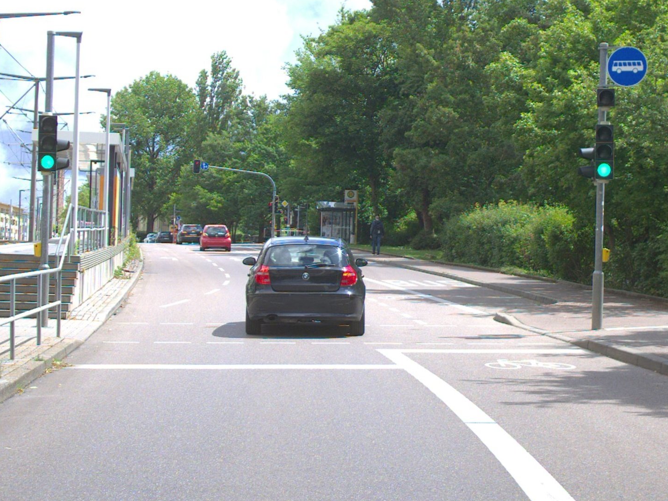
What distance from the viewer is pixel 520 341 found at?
73.0 feet

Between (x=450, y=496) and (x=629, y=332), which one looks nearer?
(x=450, y=496)

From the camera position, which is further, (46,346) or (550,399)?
(46,346)

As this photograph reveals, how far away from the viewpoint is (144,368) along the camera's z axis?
56.6ft

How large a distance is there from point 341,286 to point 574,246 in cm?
2286

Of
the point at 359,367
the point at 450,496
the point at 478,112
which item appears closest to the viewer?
the point at 450,496

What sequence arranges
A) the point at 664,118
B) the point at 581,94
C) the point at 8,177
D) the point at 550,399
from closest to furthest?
the point at 550,399
the point at 664,118
the point at 581,94
the point at 8,177

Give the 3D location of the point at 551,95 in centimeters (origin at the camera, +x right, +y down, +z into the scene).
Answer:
(489, -346, 3578)

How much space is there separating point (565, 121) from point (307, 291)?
14270 mm

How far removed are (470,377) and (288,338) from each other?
609cm

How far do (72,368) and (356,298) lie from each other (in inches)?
212

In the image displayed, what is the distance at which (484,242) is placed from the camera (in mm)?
58074

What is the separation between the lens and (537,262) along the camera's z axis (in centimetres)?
5189

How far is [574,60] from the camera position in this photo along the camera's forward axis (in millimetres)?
35837

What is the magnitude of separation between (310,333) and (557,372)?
22.1 ft

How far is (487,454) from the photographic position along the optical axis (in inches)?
426

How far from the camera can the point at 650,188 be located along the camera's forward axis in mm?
32963

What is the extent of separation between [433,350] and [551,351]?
1.49 metres

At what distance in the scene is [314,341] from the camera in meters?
21.7

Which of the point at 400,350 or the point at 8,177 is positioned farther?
the point at 8,177

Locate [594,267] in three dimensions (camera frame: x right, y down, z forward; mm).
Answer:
(7211, 468, 43917)

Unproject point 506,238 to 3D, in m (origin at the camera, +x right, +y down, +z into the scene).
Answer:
(5.88, -0.42, 54.09)

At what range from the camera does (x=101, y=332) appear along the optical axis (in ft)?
73.5
